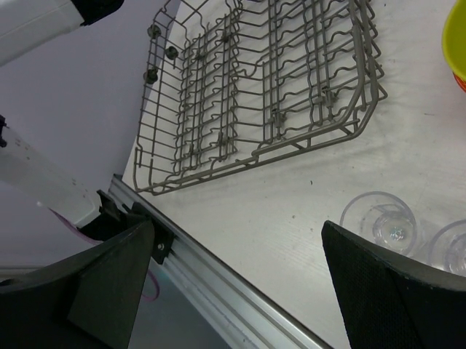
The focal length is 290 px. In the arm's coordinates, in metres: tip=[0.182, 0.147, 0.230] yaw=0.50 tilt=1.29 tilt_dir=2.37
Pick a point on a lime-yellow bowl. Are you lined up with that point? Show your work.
Lime-yellow bowl: at (453, 38)
Where the gripper would land if it went straight down: (387, 238)
Offset right in the picture ≈ 0.096 m
Offset up in the picture ≈ 0.140 m
Picture right, in the arm's axes = (cos(yaw), sin(yaw)) = (cos(0.50), sin(0.50)) = (0.878, 0.479)
Picture up, in the arm's axes = (-sin(yaw), cos(yaw)) = (-0.479, 0.878)
Move = offset right · picture right + offset up · picture up = 0.096 · (0.878, 0.479) + 0.140 · (-0.479, 0.878) = (0.017, 0.169) m
Goal = tip + move = (0.182, 0.147) + (0.017, 0.169) = (0.199, 0.316) m
Distance to move = √(0.017² + 0.169²) = 0.170 m
Lined up (within 0.02 m)? 0.170 ≥ 0.02, so no
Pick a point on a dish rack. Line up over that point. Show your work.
Dish rack: at (256, 83)
Where the gripper would land if it went straight down: (387, 238)
Offset right in the picture ≈ -0.172 m
Offset up in the picture ≈ 0.269 m
Picture right, in the arm's axes = (cos(yaw), sin(yaw)) = (cos(0.50), sin(0.50)) = (0.878, 0.479)
Picture up, in the arm's axes = (-sin(yaw), cos(yaw)) = (-0.479, 0.878)
Move = offset right · picture right + offset up · picture up = -0.172 · (0.878, 0.479) + 0.269 · (-0.479, 0.878) = (-0.280, 0.154) m
Goal = tip + move = (0.182, 0.147) + (-0.280, 0.154) = (-0.098, 0.301) m
Distance to move = √((-0.280)² + 0.154²) = 0.320 m
Lined up before moving (within 0.02 m)? 0.320 ≥ 0.02, so no
